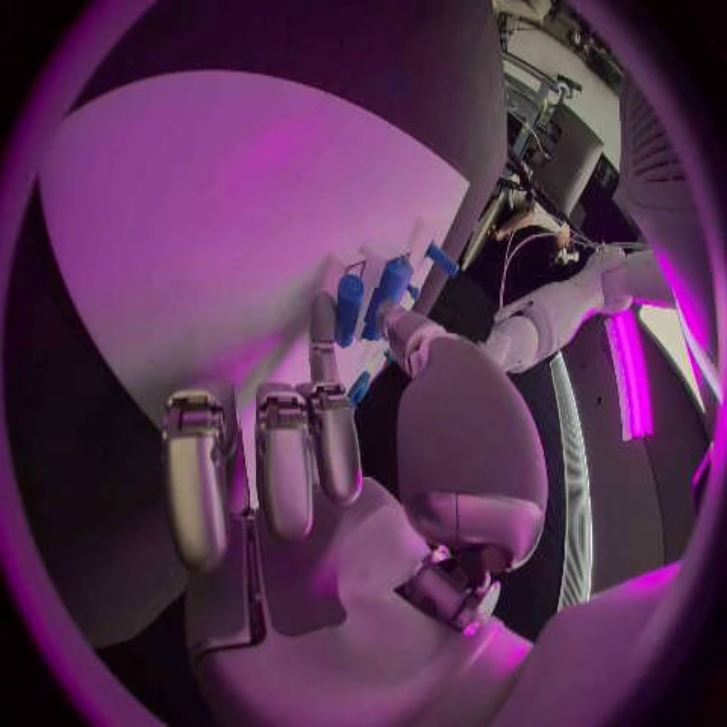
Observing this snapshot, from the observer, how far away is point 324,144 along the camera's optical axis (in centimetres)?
6.7

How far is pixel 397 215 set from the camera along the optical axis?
144 mm

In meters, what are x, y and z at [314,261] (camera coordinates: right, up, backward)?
(-0.024, 0.044, -0.105)

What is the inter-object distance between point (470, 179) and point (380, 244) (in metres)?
0.231

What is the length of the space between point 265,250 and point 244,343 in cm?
4.0

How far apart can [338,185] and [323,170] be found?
0.51 inches

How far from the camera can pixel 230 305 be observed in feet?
0.252

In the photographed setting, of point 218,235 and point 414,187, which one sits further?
point 414,187

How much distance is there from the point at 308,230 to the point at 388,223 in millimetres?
77

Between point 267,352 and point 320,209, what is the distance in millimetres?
70

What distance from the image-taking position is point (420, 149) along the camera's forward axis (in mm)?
113

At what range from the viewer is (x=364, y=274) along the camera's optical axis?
128 mm

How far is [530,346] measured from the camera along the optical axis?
28.7 centimetres

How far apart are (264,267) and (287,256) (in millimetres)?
12

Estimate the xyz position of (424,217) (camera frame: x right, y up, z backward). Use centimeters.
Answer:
(6.9, 12.0, -18.4)

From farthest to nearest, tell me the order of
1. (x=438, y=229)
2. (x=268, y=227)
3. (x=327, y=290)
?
(x=438, y=229) > (x=327, y=290) > (x=268, y=227)

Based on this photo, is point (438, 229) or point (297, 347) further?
point (438, 229)

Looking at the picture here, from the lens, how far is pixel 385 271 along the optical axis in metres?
0.135

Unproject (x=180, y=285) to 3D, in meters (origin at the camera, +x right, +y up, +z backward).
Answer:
(-0.062, 0.022, -0.054)

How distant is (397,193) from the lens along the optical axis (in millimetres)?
127

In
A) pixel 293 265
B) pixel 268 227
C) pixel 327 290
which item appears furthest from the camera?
pixel 327 290

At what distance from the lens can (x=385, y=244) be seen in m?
0.155
